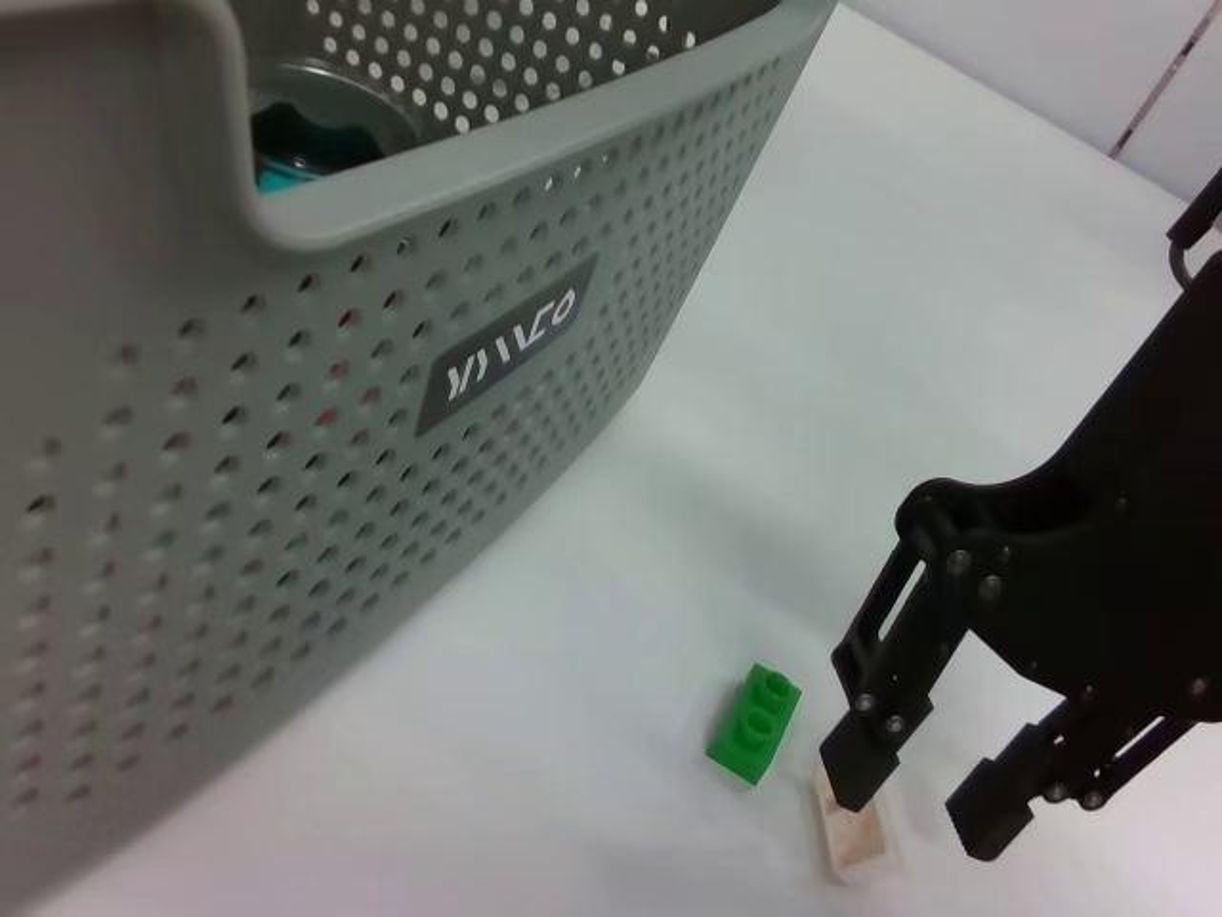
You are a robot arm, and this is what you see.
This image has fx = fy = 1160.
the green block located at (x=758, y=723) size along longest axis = 31 millimetres
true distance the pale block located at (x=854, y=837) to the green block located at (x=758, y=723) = 37 millimetres
